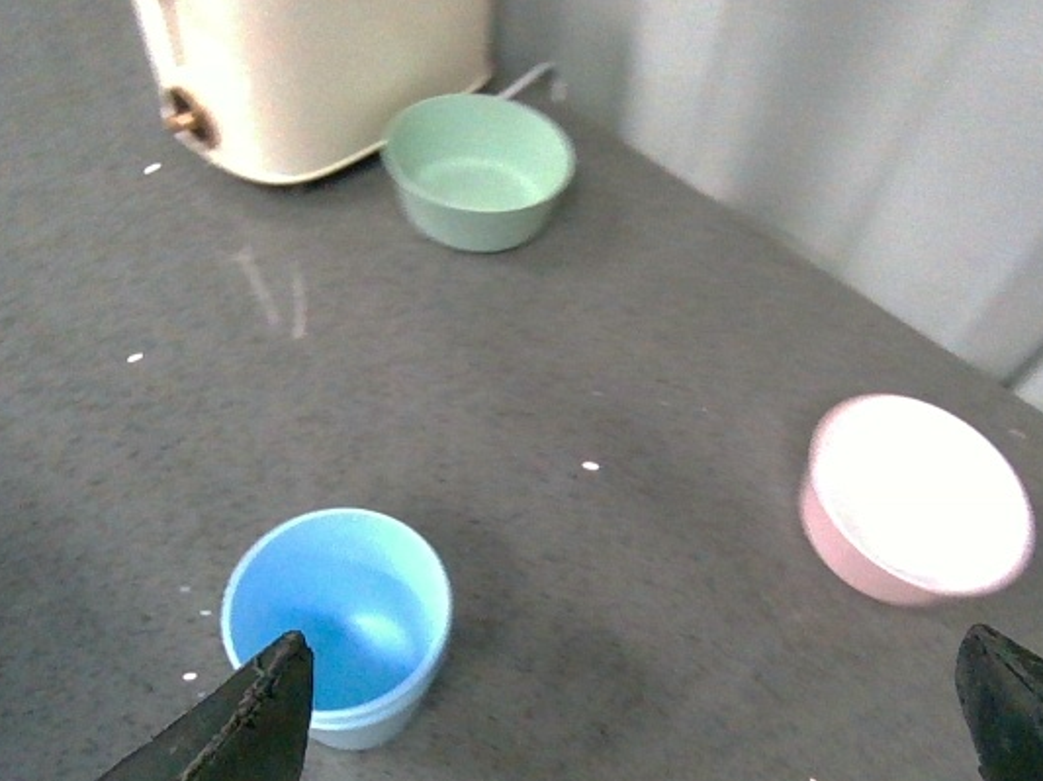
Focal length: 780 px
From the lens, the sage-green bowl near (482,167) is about 55.9 centimetres away.
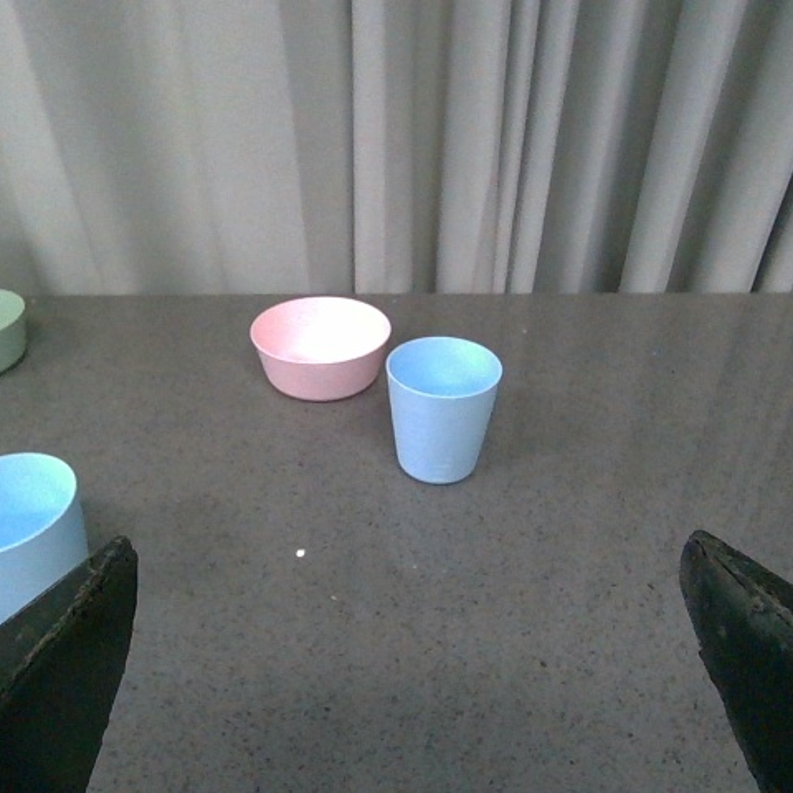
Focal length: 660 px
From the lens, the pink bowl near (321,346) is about 62.3 centimetres away.
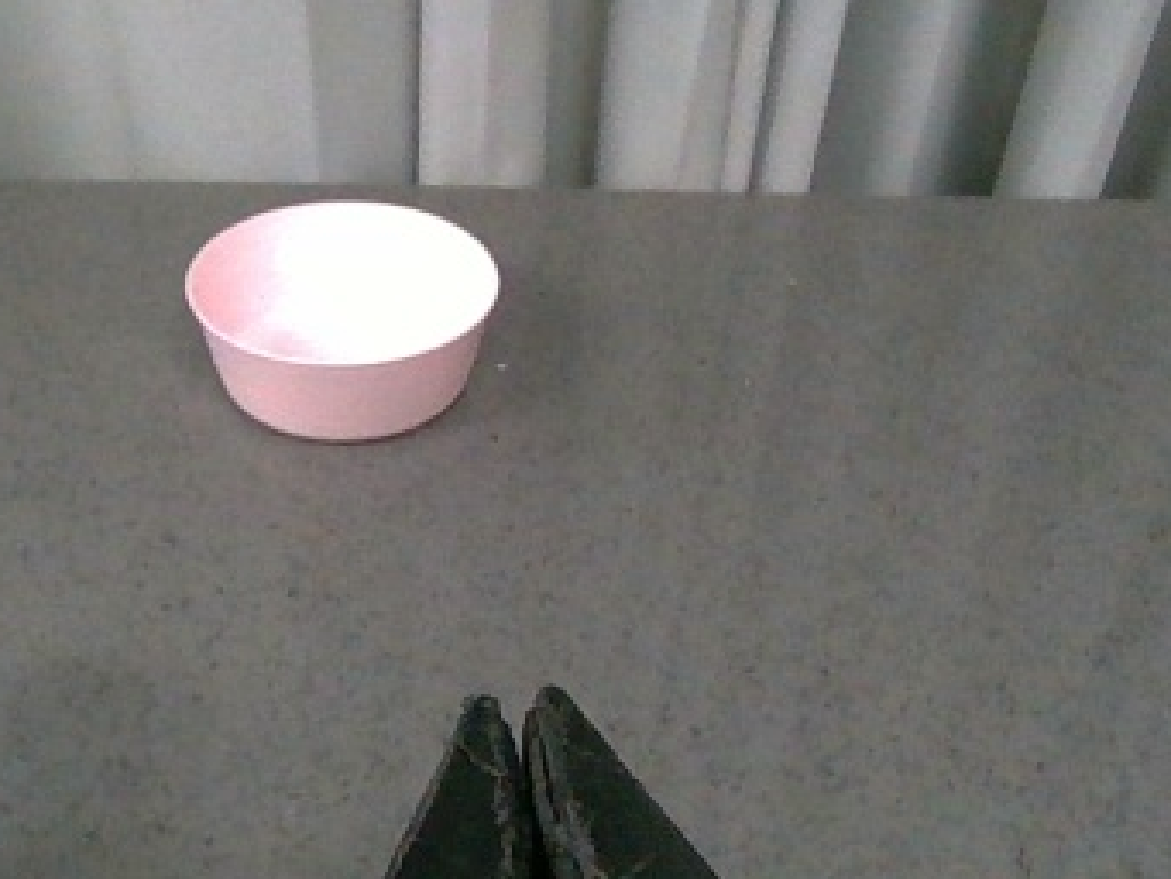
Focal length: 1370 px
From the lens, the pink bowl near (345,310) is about 58.4 centimetres away.
